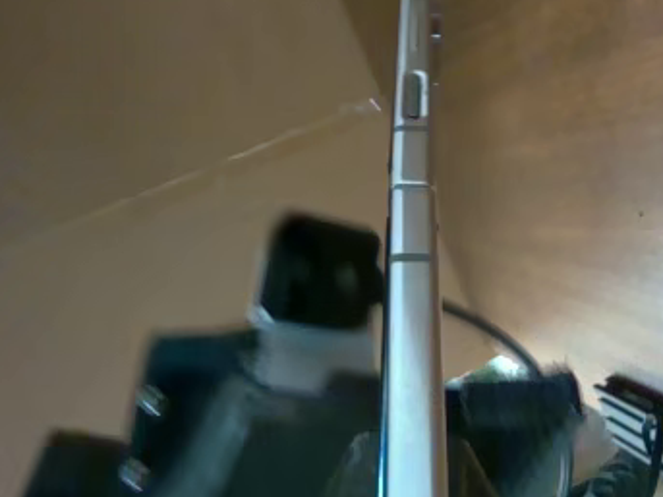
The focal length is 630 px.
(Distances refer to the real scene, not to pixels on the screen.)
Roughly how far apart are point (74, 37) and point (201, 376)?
2.477 ft

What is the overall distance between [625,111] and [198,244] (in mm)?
616

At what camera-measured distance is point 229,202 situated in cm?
85.8

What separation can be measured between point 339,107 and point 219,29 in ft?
0.593

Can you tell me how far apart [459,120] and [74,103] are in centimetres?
49.5

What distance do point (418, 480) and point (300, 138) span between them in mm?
805

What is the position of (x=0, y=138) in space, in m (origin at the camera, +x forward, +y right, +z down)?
(0.830, -0.399, -0.136)

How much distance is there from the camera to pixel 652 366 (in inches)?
18.16

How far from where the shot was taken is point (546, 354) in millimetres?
676

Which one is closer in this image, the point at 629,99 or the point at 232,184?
the point at 629,99

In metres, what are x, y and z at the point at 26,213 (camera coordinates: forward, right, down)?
(0.843, -0.375, -0.044)

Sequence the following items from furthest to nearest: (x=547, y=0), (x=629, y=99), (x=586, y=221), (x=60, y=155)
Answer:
(x=60, y=155) > (x=586, y=221) > (x=547, y=0) > (x=629, y=99)

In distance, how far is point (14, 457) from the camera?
871 millimetres

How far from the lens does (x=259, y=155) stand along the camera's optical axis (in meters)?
0.854

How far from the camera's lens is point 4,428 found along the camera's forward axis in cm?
86.9

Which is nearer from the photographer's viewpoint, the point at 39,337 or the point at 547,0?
the point at 547,0

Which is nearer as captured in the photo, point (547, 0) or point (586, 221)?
point (547, 0)

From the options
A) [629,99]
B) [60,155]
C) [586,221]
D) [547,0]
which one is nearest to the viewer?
[629,99]

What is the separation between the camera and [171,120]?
843 millimetres

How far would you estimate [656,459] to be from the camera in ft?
1.488

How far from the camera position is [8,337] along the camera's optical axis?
0.858 metres

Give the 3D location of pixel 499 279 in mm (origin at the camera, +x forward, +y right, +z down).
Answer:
(718, 198, 37)

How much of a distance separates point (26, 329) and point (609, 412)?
0.710 metres
